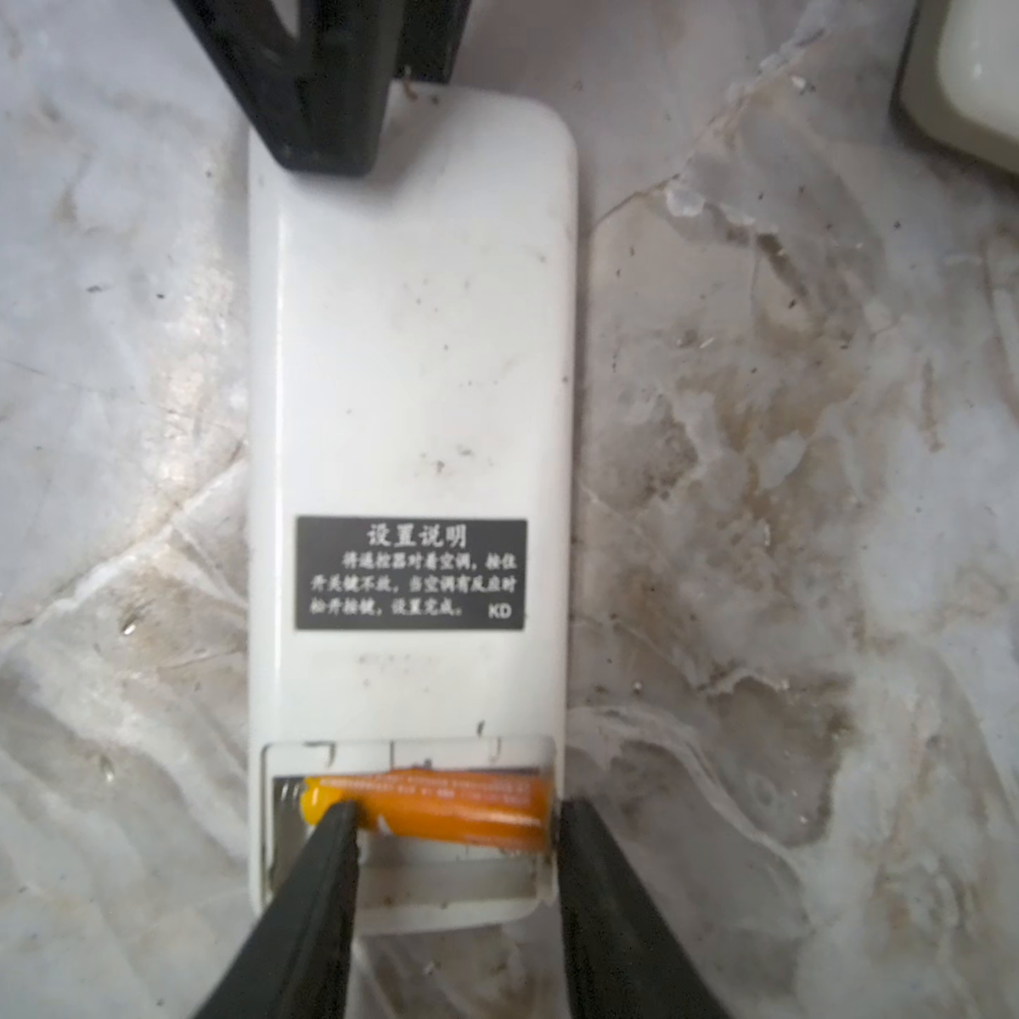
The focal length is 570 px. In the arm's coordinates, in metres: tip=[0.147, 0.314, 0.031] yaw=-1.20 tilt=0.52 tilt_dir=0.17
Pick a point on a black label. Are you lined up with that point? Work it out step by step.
Black label: at (384, 571)
Going straight down, the gripper lands at: (452, 832)
Gap right in the image ≈ -0.011 m
Gap up in the image ≈ 0.041 m
Image right, in the arm's axes = (cos(yaw), sin(yaw)) = (cos(-1.20), sin(-1.20)) = (0.362, -0.932)
Image up, in the arm's axes = (-sin(yaw), cos(yaw)) = (0.932, 0.362)
Move = gap right × image right + gap up × image up = -0.011 × (0.362, -0.932) + 0.041 × (0.932, 0.362) = (0.034, 0.025) m
Target = tip + move = (0.147, 0.314) + (0.034, 0.025) = (0.181, 0.339) m
Length of the move = √(0.034² + 0.025²) = 0.042 m
Lined up (within 0.02 m)? 0.042 ≥ 0.02, so no
